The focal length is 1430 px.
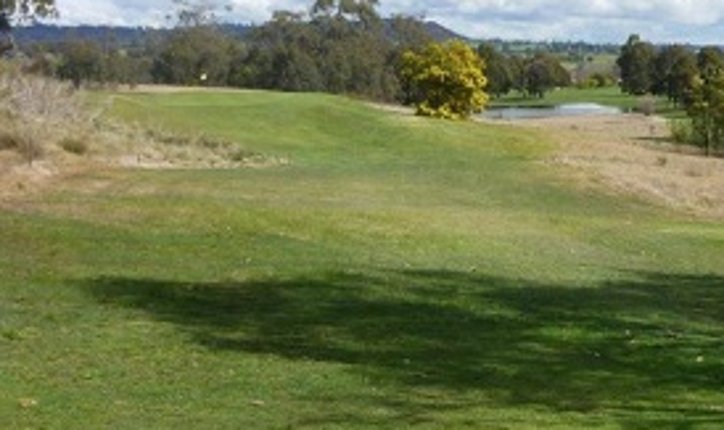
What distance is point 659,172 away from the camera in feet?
187

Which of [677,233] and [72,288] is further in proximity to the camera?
[677,233]

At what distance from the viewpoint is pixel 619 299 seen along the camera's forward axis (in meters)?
23.0

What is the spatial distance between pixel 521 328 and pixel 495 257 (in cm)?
898

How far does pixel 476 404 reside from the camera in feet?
46.7

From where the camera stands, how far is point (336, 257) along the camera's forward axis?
27.1m

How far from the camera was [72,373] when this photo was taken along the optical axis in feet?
51.6

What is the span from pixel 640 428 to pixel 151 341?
23.2 feet

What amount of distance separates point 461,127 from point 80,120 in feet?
95.8

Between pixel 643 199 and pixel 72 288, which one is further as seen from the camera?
pixel 643 199

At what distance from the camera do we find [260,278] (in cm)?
2401

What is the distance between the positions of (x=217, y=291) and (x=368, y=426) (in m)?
9.56

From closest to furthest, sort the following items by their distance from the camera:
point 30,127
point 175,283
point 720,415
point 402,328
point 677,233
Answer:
point 720,415
point 402,328
point 175,283
point 677,233
point 30,127

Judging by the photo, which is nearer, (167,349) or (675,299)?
(167,349)

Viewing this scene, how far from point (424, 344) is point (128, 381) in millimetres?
4283

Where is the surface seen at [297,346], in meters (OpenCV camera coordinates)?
(-0.78, 1.63, 17.86)

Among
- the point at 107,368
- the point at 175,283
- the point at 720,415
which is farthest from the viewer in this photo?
the point at 175,283

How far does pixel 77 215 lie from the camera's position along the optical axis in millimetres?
31187

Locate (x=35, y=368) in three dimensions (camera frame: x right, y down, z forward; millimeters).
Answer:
(-3460, 1644, 15853)

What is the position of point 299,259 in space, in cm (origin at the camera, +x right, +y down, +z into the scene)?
(-111, 82, 2638)

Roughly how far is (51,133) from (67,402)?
3369 centimetres

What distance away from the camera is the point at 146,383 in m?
15.3

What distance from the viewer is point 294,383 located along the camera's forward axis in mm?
15491
